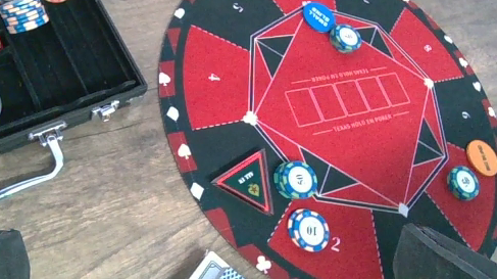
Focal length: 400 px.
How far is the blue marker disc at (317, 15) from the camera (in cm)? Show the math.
True size ~ 4.6 cm
Edge pixels: (305, 6), (332, 27)
Apparent size = sqrt((332 - 305)**2 + (27 - 6)**2) = 34 px
Distance = focal length * true size / apparent size = 400 * 4.6 / 34 = 54.1 cm
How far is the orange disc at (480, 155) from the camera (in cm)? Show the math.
True size ~ 5.0 cm
Edge pixels: (469, 144), (496, 171)
Apparent size = sqrt((496 - 469)**2 + (171 - 144)**2) = 38 px
Distance = focal length * true size / apparent size = 400 * 5.0 / 38 = 52.6 cm
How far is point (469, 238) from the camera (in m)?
0.468
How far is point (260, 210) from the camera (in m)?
0.404
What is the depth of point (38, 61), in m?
0.393
